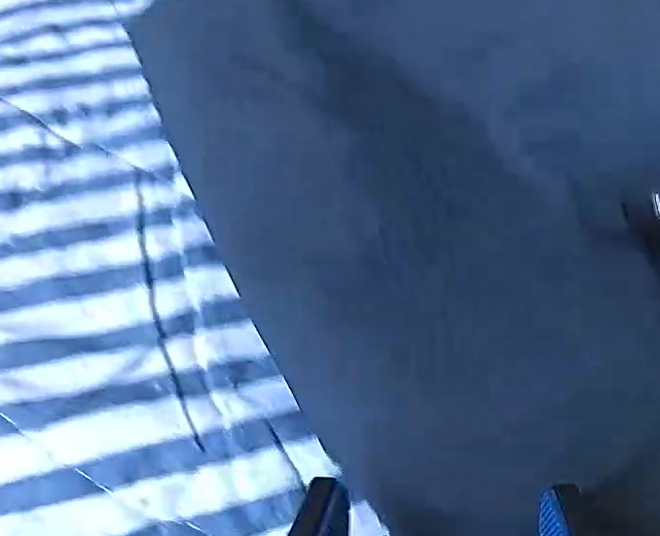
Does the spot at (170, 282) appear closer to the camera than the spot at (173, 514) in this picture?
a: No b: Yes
a: No

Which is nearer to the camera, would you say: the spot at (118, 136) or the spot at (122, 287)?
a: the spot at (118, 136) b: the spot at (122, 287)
b: the spot at (122, 287)

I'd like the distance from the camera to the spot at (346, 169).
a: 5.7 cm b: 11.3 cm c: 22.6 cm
c: 22.6 cm

